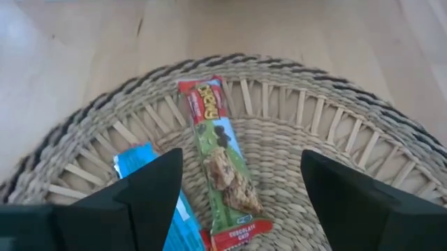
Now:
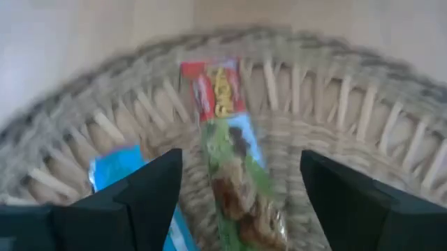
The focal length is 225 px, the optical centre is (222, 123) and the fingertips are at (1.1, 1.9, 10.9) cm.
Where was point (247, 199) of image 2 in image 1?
[228, 176]
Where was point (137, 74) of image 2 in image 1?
[144, 91]
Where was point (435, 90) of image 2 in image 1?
[366, 95]
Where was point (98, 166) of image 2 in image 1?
[120, 159]
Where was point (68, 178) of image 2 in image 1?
[95, 170]
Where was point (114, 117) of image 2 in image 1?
[128, 124]
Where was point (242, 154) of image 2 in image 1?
[226, 147]
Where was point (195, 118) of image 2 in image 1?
[190, 121]
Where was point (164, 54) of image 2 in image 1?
[165, 75]
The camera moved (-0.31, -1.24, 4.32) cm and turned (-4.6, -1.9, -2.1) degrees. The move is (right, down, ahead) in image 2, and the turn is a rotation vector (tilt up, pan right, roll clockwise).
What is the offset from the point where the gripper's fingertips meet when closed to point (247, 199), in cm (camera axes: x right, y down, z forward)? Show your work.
Same point in image 1: (228, 176)
Lens distortion: small
With the camera's turn undone = (228, 176) rotated by (4.6, 1.9, 2.1) degrees = (234, 158)
Disparity in y = 158 - 199 = -41 px
Pixels from centre = 158 - 123 = 35 px
Depth = (focal length · move down - pixels from centre · move ahead) / disparity = (225 · (-1.24) - 35 · 4.32) / (-41) = (-279 - 151.2) / (-41) = -430.2 / (-41) = 10.5 cm
Right of the camera = (x - centre x) · depth / focal length = (247 - 222) · 10.5 / 225 = 1.2 cm
Down from the camera = (y - centre y) · depth / focal length = (199 - 123) · 10.5 / 225 = 3.5 cm
Offset = (right, down, depth) - fingertips = (1.2, 3.5, 10.5) - (1.1, 1.9, 10.9) = (0.1, 1.6, -0.4) cm
Is that point where the fingertips would close? maybe
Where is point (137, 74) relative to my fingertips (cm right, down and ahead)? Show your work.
Same point in image 1: (144, 91)
Lens distortion: small
With the camera's turn undone = (144, 91) rotated by (4.6, 1.9, 2.1) degrees = (153, 70)
Disparity in x = 153 - 137 = 16 px
Pixels from centre = 153 - 222 = -69 px
Depth = (focal length · move right - pixels from centre · move ahead) / disparity = (225 · (-0.31) - (-69) · 4.32) / 16 = (-69.75 - (-298.08)) / 16 = 228.33 / 16 = 14.3 cm
Right of the camera = (x - centre x) · depth / focal length = (137 - 222) · 14.3 / 225 = -5.4 cm
Down from the camera = (y - centre y) · depth / focal length = (74 - 123) · 14.3 / 225 = -3.1 cm
Offset = (right, down, depth) - fingertips = (-5.4, -3.1, 14.3) - (1.1, 1.9, 10.9) = (-6.5, -5.0, 3.4) cm
Is that point where the fingertips would close? no
